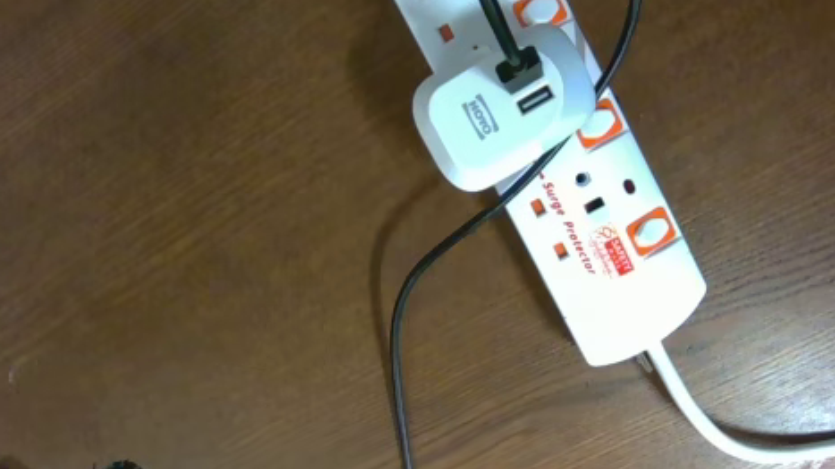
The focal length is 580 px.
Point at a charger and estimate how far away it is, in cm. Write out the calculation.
Location: (496, 115)
Edges: (427, 148), (585, 68)
Size in the image = √((585 - 427)² + (148 - 68)²) = 177 px
Real size ≈ 6.8 cm
Depth = focal length × real size / size in the image = 580 × 6.8 / 177 = 22.3 cm
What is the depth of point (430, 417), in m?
0.31
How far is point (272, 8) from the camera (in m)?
0.28
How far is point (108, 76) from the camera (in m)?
0.30
